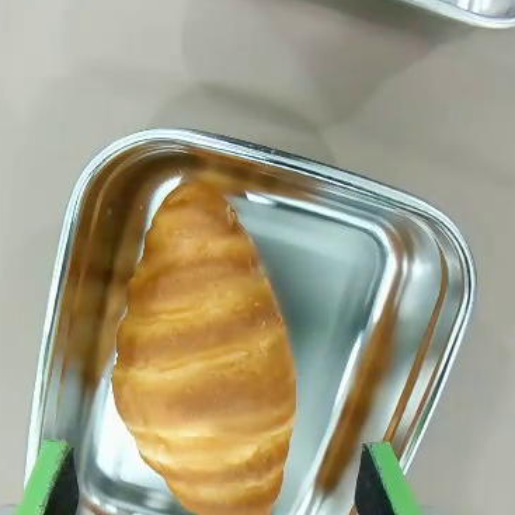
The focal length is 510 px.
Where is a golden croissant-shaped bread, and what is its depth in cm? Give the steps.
Pixel: (205, 392)
Endpoints: (118, 349), (293, 367)
Span in the image = sqrt((293 - 118)**2 + (367 - 349)**2) = 176 px
Real span ~ 6.3 cm
Depth = focal length * real span / span in the image = 510 * 6.3 / 176 = 18.3 cm
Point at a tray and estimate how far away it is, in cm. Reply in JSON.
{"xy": [371, 272], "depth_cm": 19.5}
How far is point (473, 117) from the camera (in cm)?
18.2
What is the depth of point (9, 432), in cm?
23.0
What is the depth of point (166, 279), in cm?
17.0
